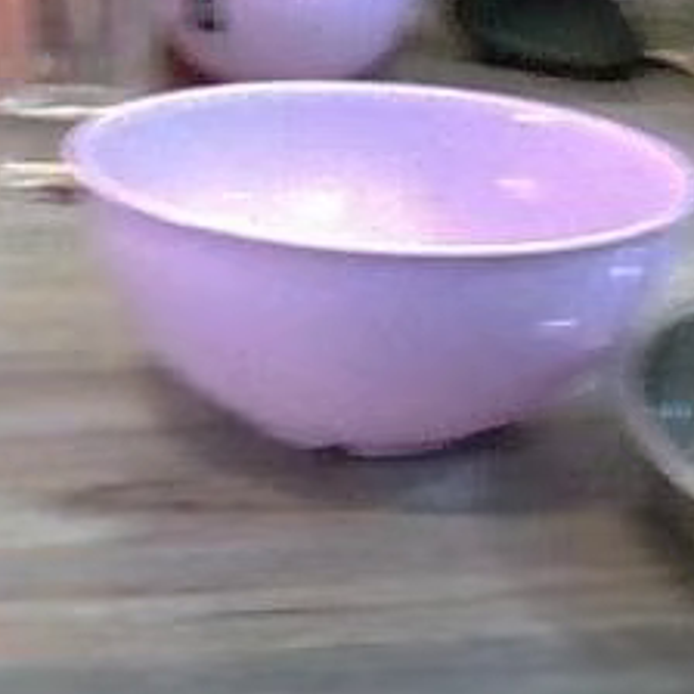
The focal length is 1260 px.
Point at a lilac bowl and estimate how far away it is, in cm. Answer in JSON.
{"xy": [379, 267], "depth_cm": 22.6}
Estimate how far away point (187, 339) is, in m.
0.259
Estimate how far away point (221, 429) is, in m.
0.302
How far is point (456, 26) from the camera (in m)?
0.699
